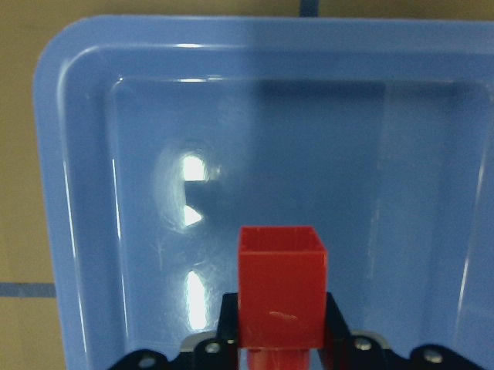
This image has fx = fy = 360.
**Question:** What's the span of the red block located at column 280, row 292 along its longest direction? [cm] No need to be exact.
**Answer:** approximately 5 cm

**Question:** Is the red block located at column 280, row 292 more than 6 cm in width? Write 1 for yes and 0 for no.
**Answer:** 0

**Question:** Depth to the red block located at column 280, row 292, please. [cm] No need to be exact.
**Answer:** approximately 12 cm

